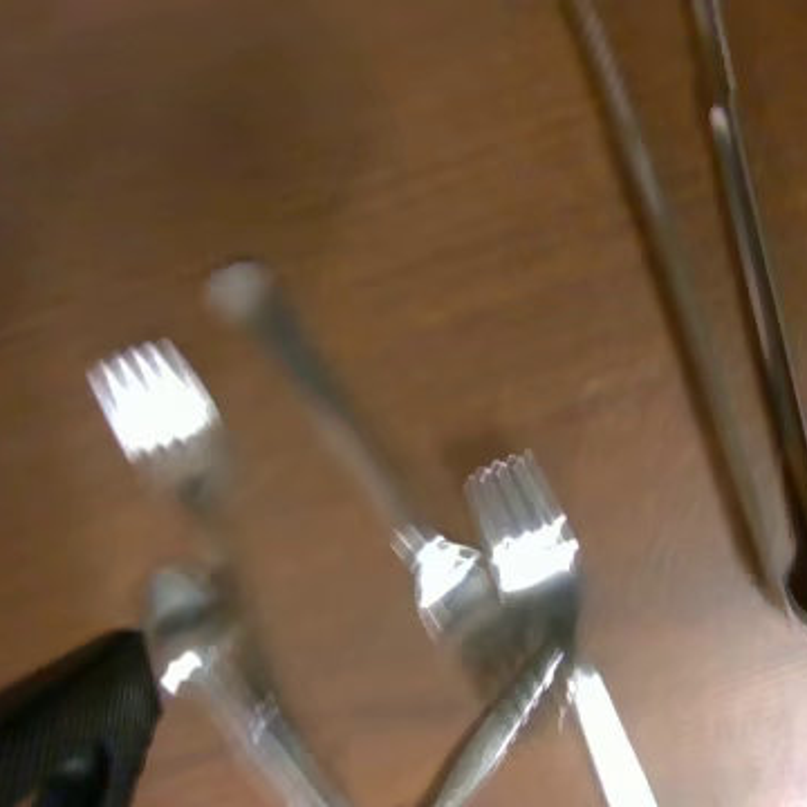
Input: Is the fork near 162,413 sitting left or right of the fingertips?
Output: Confirmed: left.
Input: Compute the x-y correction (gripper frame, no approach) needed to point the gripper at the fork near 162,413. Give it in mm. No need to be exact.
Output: Move the gripper 116 mm left and 38 mm down.
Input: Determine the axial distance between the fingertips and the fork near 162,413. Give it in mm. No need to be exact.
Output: Roughly 156 mm.
